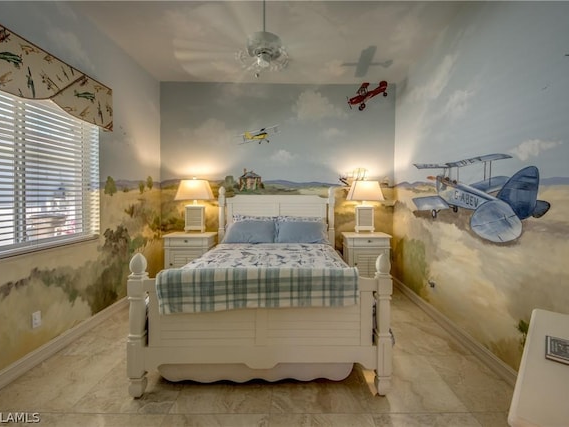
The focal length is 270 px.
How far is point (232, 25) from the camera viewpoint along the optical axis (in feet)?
8.14

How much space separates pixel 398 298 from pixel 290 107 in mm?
2861

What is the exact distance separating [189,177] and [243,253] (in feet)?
5.56

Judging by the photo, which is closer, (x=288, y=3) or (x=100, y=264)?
(x=288, y=3)

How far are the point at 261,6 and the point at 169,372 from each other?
281 cm

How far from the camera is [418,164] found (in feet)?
10.1

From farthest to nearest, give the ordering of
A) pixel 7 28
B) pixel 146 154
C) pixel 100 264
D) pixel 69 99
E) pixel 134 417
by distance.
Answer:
pixel 146 154 > pixel 100 264 > pixel 69 99 > pixel 7 28 > pixel 134 417

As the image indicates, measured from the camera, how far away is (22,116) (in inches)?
76.4

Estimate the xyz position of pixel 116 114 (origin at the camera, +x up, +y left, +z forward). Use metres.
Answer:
(1.04, 1.77, 2.88)

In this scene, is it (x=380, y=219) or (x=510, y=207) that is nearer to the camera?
(x=510, y=207)

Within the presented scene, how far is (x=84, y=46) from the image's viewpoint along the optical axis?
244 cm

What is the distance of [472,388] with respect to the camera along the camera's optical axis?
1.73 meters

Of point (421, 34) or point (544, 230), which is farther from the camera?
point (421, 34)

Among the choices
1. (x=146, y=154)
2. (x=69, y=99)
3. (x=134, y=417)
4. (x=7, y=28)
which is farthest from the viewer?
(x=146, y=154)

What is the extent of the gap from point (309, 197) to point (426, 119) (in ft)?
5.38

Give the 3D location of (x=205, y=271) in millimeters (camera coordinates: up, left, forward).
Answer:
(-343, 466, 1607)

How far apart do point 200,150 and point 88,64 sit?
1516 millimetres

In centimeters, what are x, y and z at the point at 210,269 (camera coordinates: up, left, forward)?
(-33, 44, 162)

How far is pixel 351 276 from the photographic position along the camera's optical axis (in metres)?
1.60

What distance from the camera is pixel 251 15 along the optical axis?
7.66ft

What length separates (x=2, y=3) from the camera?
1.78 m

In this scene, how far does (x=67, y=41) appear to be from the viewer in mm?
2268

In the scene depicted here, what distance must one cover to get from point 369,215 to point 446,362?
196cm
